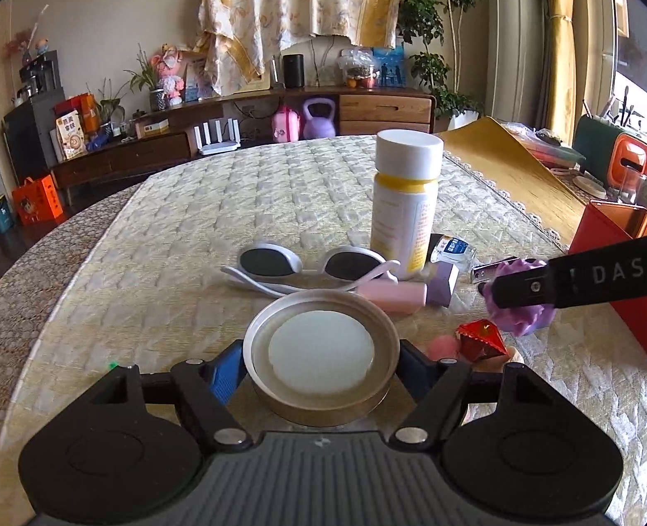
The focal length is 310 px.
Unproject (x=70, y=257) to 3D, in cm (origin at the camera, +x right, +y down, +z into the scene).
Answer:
(-31.0, -1.0, 28.6)

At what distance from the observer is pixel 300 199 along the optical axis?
349 millimetres

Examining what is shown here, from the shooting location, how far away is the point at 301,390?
0.404 feet

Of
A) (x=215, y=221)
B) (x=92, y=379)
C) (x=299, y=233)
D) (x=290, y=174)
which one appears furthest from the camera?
(x=290, y=174)

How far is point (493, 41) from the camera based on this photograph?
3.991ft

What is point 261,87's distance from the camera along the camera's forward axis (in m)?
1.566

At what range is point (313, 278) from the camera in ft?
0.747

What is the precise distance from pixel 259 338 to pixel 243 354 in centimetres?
1.5

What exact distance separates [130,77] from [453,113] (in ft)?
6.573

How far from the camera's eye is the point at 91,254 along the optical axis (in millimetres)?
280

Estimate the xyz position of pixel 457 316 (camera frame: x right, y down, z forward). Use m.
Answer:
(0.093, 0.036, 0.199)

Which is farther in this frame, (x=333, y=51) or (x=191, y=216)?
(x=333, y=51)

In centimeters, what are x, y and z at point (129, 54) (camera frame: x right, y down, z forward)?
(-125.5, -136.5, 136.6)

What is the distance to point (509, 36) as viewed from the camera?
1.105 meters

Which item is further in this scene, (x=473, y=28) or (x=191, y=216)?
(x=473, y=28)

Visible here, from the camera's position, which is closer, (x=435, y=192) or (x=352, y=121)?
(x=435, y=192)

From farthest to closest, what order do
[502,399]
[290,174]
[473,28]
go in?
[473,28]
[290,174]
[502,399]

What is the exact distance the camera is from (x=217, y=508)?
3.7 centimetres

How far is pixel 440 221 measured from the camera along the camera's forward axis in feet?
0.999

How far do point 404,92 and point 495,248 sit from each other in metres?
1.559

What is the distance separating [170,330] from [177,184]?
293 mm

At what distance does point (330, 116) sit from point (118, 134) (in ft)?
4.466

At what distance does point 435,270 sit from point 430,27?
5.583ft
